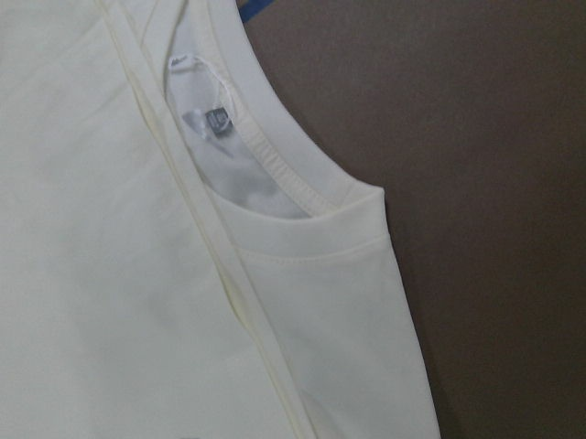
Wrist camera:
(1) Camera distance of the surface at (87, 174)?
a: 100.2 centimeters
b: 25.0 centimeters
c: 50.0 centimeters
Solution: b
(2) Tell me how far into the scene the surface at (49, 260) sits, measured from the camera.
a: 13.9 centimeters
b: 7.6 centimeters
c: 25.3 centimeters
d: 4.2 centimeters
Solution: c
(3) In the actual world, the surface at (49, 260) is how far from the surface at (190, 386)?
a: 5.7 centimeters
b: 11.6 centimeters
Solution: b
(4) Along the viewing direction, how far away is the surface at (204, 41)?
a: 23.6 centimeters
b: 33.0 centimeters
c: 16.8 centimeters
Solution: a
